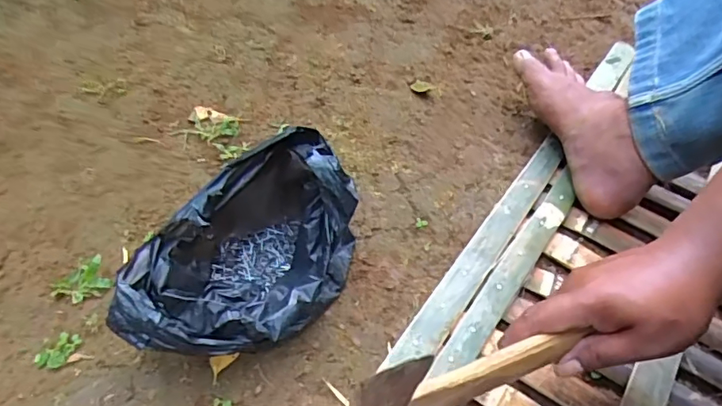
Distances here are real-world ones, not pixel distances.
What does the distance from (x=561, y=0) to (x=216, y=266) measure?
69.9 centimetres

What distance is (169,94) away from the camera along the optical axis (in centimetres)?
69.0

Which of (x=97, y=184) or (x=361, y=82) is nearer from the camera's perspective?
(x=97, y=184)

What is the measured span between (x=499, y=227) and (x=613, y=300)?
0.197 metres

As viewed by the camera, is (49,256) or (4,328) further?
(49,256)

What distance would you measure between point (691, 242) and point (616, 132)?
203 millimetres

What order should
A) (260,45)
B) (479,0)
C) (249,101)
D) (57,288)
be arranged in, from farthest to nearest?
1. (479,0)
2. (260,45)
3. (249,101)
4. (57,288)

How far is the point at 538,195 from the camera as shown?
23.05 inches

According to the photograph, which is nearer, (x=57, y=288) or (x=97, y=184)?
(x=57, y=288)

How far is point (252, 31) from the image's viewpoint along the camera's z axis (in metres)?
0.782

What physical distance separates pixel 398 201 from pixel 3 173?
435mm

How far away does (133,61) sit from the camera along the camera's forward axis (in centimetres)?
71.8

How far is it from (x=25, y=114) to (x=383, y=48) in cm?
46.5

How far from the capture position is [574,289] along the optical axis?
0.372 metres

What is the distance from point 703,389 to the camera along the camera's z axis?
1.511 ft

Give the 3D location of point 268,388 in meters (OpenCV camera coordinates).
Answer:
(-0.078, 0.155, 0.447)

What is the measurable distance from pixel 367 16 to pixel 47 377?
2.056ft

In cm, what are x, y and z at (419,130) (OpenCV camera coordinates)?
(7.2, -8.9, 66.2)

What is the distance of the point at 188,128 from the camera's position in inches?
25.57

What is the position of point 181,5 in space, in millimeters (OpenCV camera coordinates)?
(-269, -297, 819)

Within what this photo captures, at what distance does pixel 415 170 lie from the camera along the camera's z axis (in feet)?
2.020

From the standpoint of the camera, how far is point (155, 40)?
0.754m

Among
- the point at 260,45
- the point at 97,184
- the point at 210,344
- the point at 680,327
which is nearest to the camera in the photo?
the point at 680,327
